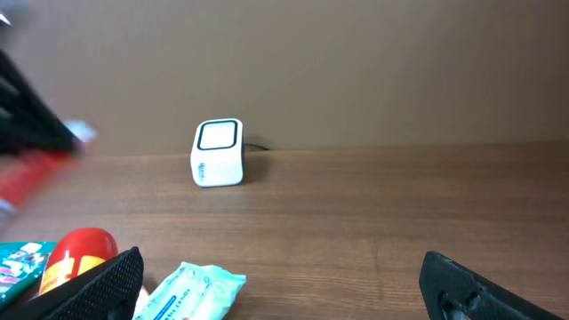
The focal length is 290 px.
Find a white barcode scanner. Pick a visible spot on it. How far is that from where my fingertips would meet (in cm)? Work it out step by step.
Where the fingertips would meet: at (281, 265), depth: about 9.5 cm
White barcode scanner: at (216, 156), depth: about 50.1 cm
Forward = object depth - fingertip depth = 50.1 - 9.5 = 40.6 cm
Right of the fingertips: about -11.3 cm
Down from the fingertips: about -3.9 cm
Distance = sqrt(forward^2 + right^2 + down^2) = sqrt(40.6^2 + (-11.3)^2 + (-3.9)^2) = 42.3 cm
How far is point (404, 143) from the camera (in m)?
0.608
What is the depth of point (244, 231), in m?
0.402
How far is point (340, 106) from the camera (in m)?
0.587
